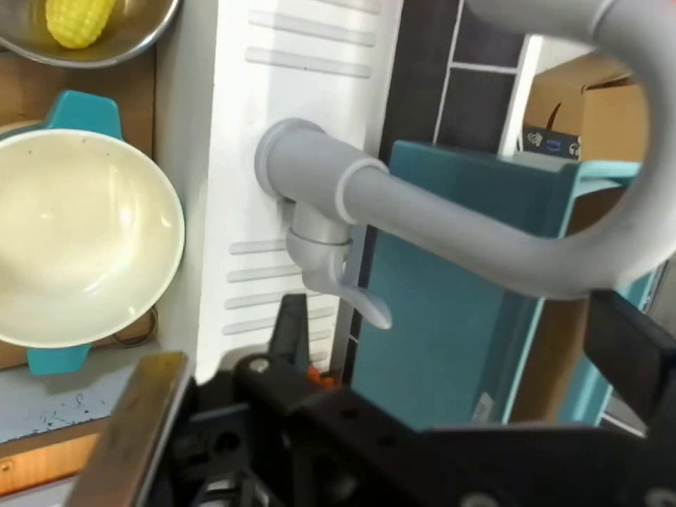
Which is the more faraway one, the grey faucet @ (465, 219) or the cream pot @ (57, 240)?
The cream pot is farther.
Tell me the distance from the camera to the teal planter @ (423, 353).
28.7 centimetres from the camera.
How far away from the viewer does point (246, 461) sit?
10.5 centimetres or so.
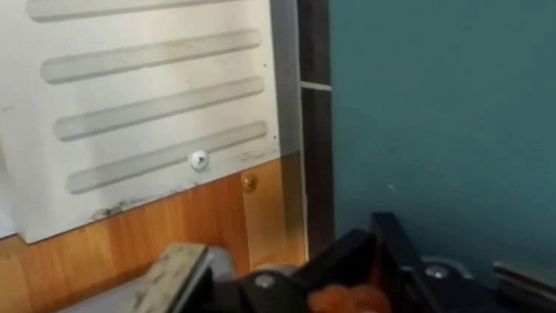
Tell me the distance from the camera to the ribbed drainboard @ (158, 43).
18.5 centimetres from the camera.
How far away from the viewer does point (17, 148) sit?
16.6 centimetres or so.
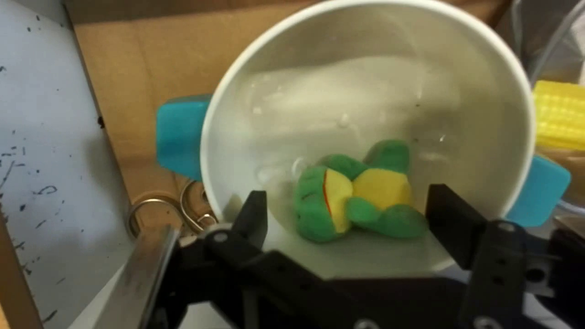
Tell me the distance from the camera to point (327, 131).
17.8 centimetres from the camera.
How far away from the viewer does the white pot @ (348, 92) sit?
17.0 centimetres or so.
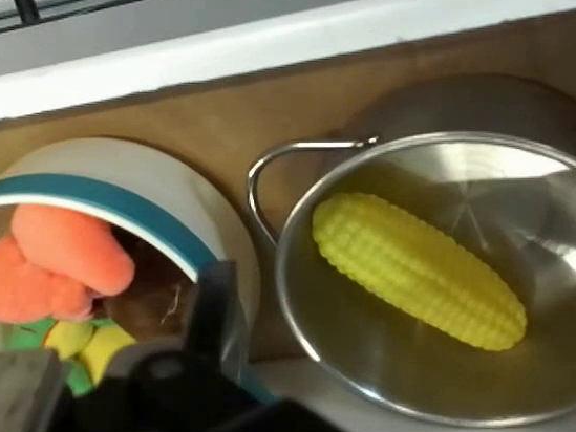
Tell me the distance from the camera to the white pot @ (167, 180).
27.8 centimetres from the camera.
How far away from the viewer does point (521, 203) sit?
26.6 centimetres or so.
